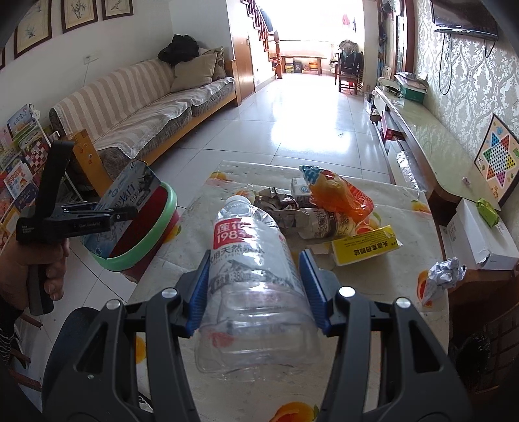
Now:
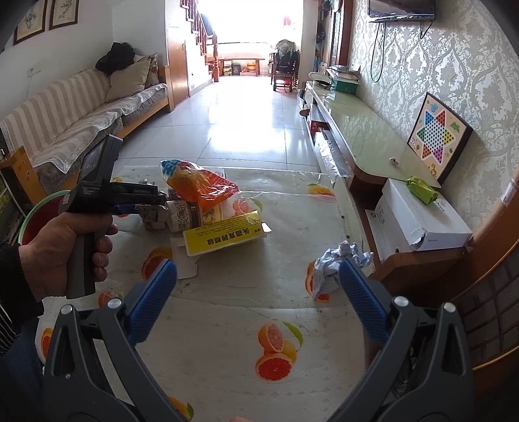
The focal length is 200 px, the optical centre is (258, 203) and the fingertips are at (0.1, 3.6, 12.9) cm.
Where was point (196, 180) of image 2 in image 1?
[344, 193]
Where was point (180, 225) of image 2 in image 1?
[316, 233]
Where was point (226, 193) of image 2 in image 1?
[369, 208]
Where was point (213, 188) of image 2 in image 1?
[357, 202]
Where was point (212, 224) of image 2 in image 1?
[354, 235]
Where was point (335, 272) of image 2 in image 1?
[445, 282]
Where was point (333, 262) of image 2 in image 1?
[443, 274]
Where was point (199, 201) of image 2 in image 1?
[350, 214]
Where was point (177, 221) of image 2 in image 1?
[317, 229]
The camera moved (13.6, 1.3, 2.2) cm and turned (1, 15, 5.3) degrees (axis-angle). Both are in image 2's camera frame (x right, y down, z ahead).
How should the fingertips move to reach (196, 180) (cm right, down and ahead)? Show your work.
In image 1: (344, 193)
Lens distortion: too large to triangulate
Depth by eye: about 26.7 cm
Right of the camera: about -8.6 cm
Down from the camera: about -3.2 cm
From the fingertips = (right, down, depth) - fingertips = (-8.6, -3.2, 26.7) - (0.1, 3.6, 12.9) = (-8.7, -6.8, 13.8) cm
Would the fingertips close on that exact spot? no
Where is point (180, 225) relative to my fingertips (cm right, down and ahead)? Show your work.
In image 1: (316, 233)
Lens distortion: too large to triangulate
Depth by eye: about 28.9 cm
Right of the camera: about -11.9 cm
Down from the camera: about 3.4 cm
From the fingertips = (right, down, depth) - fingertips = (-11.9, 3.4, 28.9) - (0.1, 3.6, 12.9) = (-12.0, -0.2, 16.0) cm
Would the fingertips close on that exact spot? no
